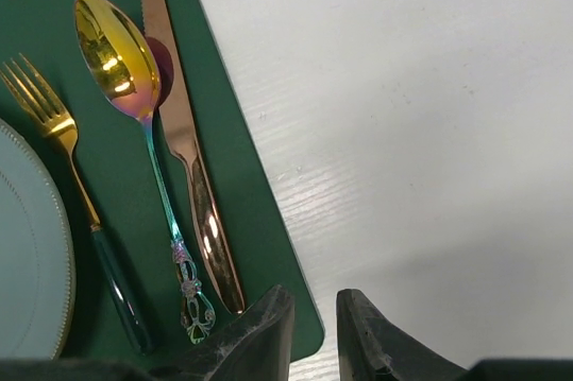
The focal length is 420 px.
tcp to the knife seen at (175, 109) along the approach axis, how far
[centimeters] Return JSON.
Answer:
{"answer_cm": 13.5}
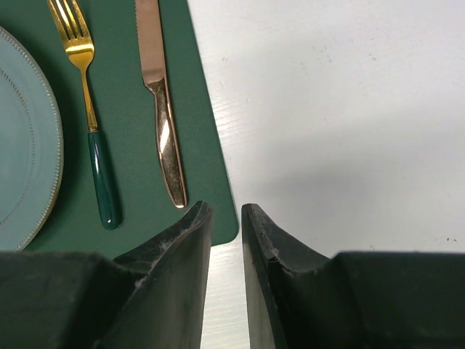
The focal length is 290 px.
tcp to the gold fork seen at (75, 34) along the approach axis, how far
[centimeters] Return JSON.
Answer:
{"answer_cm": 14.5}
